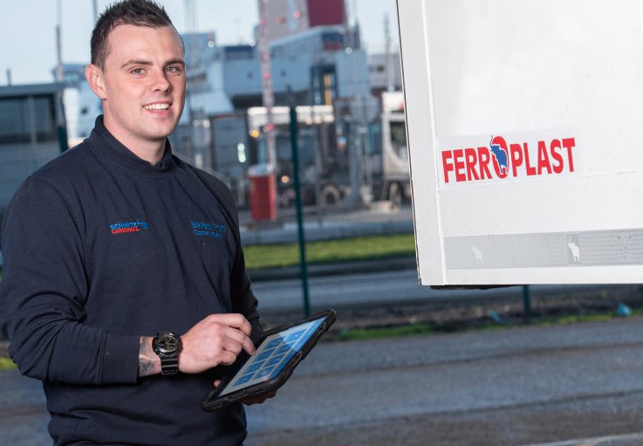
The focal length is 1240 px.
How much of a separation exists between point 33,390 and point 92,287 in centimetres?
780

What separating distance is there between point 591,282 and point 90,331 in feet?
4.18

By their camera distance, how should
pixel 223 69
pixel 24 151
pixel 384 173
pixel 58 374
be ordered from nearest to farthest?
pixel 58 374
pixel 24 151
pixel 384 173
pixel 223 69

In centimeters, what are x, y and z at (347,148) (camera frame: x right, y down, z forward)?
(56, -159, 2666)

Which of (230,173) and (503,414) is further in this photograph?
(230,173)

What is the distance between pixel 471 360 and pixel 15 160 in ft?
42.8

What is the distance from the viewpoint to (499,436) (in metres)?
7.92

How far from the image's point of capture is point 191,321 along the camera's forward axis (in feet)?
10.4

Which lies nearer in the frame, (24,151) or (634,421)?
(634,421)

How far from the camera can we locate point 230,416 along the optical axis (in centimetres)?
326

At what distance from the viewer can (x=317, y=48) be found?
77833mm

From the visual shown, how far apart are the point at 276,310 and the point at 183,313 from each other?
11.8 metres

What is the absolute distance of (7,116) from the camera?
23627mm

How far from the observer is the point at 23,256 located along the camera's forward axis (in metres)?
3.03

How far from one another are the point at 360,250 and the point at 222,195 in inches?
678

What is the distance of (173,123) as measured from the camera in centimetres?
326

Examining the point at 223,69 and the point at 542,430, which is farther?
the point at 223,69

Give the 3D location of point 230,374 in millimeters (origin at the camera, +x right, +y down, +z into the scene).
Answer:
(-232, 387, 3157)

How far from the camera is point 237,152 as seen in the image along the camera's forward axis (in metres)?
33.8

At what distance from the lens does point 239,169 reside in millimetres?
30757

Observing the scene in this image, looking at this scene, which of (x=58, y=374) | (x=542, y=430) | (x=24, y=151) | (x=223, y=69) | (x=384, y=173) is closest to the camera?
(x=58, y=374)

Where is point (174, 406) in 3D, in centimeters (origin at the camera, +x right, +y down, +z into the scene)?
(-37, 46, 310)

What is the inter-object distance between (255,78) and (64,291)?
221ft
